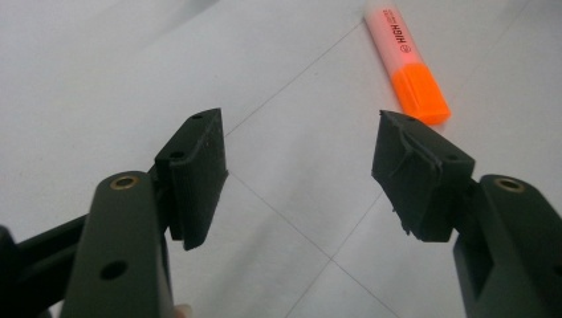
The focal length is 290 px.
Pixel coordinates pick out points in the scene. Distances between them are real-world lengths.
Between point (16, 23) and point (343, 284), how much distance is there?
310 mm

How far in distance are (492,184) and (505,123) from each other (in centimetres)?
14.3

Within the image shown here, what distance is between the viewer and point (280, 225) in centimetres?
14.9

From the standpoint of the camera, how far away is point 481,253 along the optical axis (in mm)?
68

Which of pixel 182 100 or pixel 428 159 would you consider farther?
pixel 182 100

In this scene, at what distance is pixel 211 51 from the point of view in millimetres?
213

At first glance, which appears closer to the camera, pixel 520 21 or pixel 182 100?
pixel 182 100

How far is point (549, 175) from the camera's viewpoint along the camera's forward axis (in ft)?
0.534

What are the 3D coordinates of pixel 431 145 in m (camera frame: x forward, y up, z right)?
(0.083, 0.004, 0.044)

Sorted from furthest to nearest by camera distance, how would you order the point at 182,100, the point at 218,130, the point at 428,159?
the point at 182,100 → the point at 218,130 → the point at 428,159

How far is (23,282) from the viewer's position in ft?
0.193

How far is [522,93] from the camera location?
0.193m

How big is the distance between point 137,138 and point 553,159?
249 millimetres

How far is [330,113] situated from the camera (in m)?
0.185

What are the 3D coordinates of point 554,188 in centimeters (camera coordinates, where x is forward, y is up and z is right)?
(15.9, -1.7, 15.3)

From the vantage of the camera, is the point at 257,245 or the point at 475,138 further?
the point at 475,138

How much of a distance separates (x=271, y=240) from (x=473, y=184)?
3.76 inches

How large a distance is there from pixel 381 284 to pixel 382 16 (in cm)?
18.3

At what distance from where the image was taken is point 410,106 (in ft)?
0.580

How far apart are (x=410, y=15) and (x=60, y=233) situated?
26.8 centimetres

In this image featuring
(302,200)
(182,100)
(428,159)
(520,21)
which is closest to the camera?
(428,159)

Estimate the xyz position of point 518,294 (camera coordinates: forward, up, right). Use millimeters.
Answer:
(52, -25, 43)

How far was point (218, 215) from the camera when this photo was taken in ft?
0.496
